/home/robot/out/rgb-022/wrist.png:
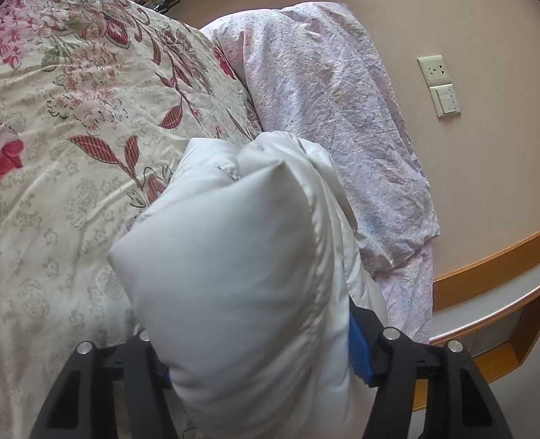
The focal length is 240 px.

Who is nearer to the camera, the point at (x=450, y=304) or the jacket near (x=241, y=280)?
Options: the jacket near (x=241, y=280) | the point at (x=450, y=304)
the jacket near (x=241, y=280)

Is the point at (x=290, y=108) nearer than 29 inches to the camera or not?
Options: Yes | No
Yes

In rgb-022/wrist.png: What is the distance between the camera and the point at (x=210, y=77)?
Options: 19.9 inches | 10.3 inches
10.3 inches

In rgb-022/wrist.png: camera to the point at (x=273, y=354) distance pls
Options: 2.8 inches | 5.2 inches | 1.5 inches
2.8 inches

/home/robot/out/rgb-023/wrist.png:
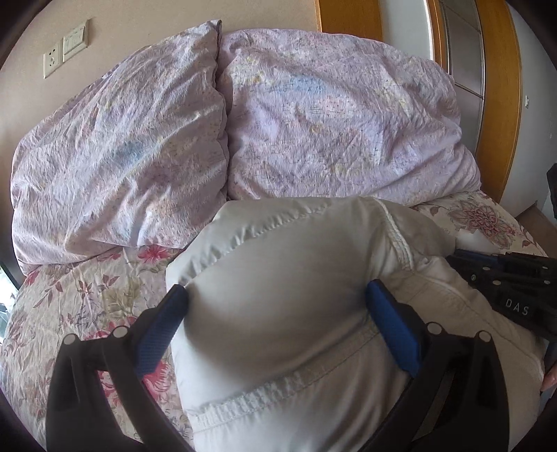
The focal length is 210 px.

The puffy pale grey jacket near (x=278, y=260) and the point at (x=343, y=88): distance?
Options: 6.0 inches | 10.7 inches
10.7 inches

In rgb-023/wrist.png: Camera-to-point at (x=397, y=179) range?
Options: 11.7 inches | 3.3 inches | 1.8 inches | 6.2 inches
11.7 inches

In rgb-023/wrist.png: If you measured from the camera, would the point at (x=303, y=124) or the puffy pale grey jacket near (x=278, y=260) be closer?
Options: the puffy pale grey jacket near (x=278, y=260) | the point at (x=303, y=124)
the puffy pale grey jacket near (x=278, y=260)

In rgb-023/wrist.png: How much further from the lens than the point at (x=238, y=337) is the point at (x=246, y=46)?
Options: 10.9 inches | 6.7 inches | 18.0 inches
6.7 inches

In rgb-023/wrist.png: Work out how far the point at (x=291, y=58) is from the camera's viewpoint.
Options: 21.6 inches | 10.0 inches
10.0 inches

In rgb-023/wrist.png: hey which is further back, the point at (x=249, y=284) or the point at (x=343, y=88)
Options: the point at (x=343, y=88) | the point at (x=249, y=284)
the point at (x=343, y=88)

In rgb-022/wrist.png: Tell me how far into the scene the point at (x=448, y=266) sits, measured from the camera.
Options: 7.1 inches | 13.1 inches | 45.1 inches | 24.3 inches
24.3 inches

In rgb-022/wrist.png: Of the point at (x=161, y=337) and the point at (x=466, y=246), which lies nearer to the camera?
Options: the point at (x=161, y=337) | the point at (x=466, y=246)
the point at (x=161, y=337)

